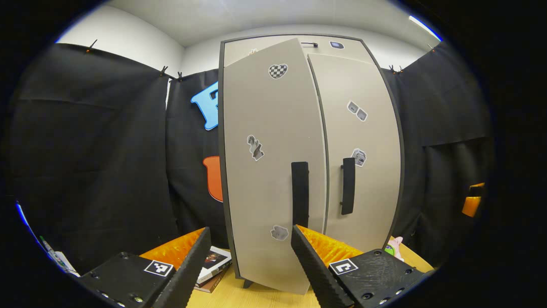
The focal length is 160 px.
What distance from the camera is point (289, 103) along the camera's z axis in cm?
29.8

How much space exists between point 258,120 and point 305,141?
117 millimetres

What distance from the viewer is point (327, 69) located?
31.3cm

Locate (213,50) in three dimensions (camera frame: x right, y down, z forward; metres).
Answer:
(-0.665, -1.425, 1.458)

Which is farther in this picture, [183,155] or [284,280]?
[183,155]

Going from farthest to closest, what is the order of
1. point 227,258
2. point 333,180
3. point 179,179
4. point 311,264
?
point 179,179
point 227,258
point 333,180
point 311,264

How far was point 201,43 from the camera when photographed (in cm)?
145.7

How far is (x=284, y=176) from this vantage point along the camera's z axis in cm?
30.9

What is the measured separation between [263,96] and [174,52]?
1986mm

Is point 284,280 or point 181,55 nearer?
point 284,280

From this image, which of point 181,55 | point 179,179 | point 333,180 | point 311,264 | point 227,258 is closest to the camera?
point 311,264

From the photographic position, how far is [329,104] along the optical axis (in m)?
0.305

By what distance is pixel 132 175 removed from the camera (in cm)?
58.1

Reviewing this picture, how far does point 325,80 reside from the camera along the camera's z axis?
0.308 m

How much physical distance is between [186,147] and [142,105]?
41.9 cm

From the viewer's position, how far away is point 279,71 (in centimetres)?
29.8

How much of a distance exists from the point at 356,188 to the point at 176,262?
0.336m

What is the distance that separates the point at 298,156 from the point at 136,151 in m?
0.829

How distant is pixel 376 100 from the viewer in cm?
32.5

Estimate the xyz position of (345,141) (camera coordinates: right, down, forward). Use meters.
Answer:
(0.148, -0.030, 0.306)

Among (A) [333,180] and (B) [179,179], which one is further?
(B) [179,179]

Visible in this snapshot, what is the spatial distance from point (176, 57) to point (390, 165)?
2227mm

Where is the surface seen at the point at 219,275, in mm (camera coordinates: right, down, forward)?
(-205, 577, 460)
